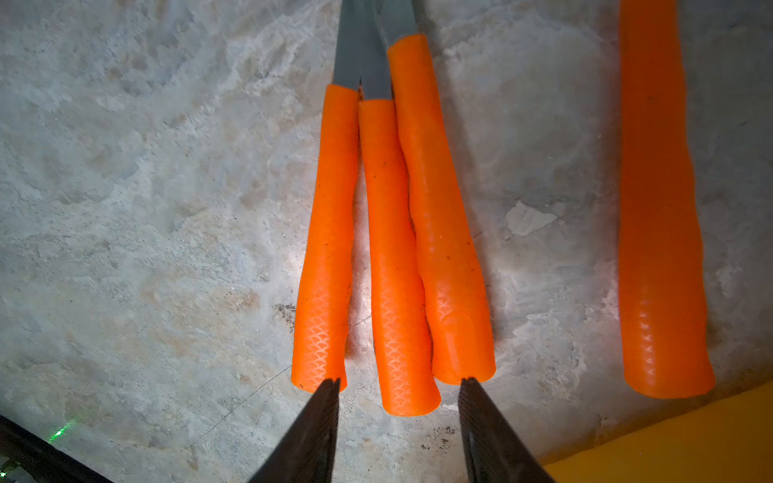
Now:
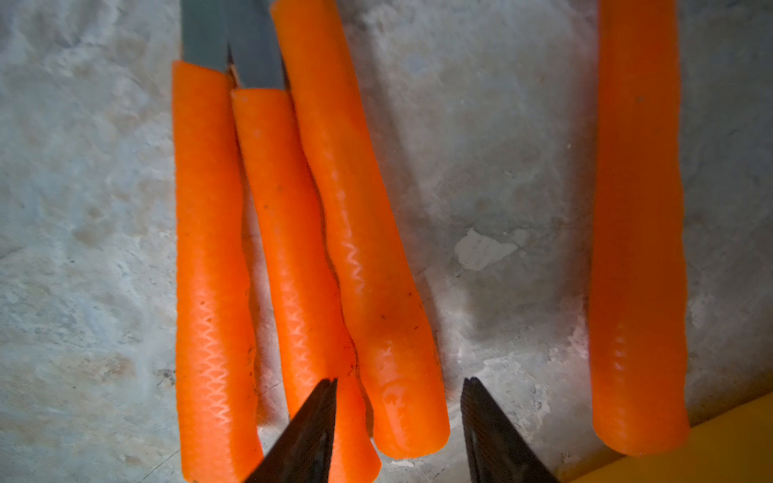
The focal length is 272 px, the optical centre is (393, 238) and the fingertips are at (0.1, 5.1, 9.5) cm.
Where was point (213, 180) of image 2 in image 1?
[342, 159]
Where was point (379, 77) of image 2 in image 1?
[456, 89]
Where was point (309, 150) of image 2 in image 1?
[403, 140]
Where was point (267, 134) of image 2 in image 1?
[378, 128]
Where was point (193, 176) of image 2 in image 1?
[330, 157]
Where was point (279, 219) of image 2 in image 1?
[381, 186]
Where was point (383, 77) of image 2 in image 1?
[458, 89]
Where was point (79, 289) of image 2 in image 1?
[235, 239]
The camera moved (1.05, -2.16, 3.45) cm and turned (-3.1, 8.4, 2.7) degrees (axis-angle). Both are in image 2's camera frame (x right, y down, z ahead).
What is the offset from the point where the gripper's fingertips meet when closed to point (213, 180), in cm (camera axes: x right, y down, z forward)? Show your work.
Match in image 1: (342, 159)
Lens distortion: small
With the camera's turn undone = (342, 159) rotated by (3.1, -8.4, -2.7) degrees = (294, 143)
Shift in x = 294 - 213 = 81 px
Pixels from centre = 294 - 393 = -99 px
Depth = (focal length * move right - pixels from centre * move ahead) / shift = (272 * 1.05 - (-99) * 3.45) / 81 = (285.6 - (-341.55)) / 81 = 627.15 / 81 = 7.7 cm
Right of the camera = (x - centre x) * depth / focal length = (213 - 393) * 7.7 / 272 = -5.1 cm
Down from the camera = (y - centre y) * depth / focal length = (180 - 238) * 7.7 / 272 = -1.6 cm
Offset = (right, down, depth) - fingertips = (-5.1, -1.6, 7.7) - (0.1, 5.1, 9.5) = (-5.2, -6.7, -1.8) cm
Between the fingers? no
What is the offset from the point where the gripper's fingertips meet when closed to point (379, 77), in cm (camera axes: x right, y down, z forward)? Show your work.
Match in image 1: (456, 89)
Lens distortion: small
With the camera's turn undone = (456, 89) rotated by (3.1, -8.4, -2.7) degrees = (409, 71)
Shift in x = 409 - 379 = 30 px
Pixels from centre = 409 - 393 = 16 px
Depth = (focal length * move right - pixels from centre * move ahead) / shift = (272 * 1.05 - 16 * 3.45) / 30 = (285.6 - 55.2) / 30 = 230.4 / 30 = 7.7 cm
Right of the camera ~ -0.4 cm
Down from the camera ~ -4.3 cm
Offset = (right, down, depth) - fingertips = (-0.4, -4.3, 7.7) - (0.1, 5.1, 9.5) = (-0.5, -9.4, -1.8) cm
Between the fingers? no
